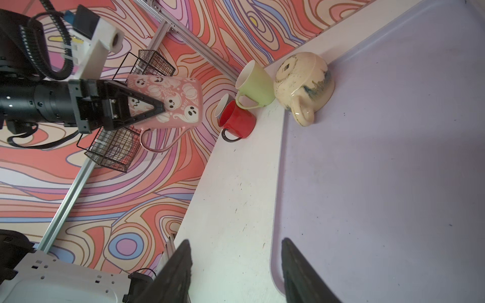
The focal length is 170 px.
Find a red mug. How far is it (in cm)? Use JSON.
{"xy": [236, 120], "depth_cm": 48.0}
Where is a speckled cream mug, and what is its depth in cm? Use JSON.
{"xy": [304, 84], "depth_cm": 28.9}
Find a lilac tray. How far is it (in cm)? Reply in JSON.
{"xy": [381, 201], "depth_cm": 19.3}
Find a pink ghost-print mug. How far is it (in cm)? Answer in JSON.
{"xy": [179, 92], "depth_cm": 28.8}
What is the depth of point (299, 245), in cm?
24.9
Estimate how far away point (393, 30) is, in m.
0.27
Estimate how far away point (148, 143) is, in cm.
67.7
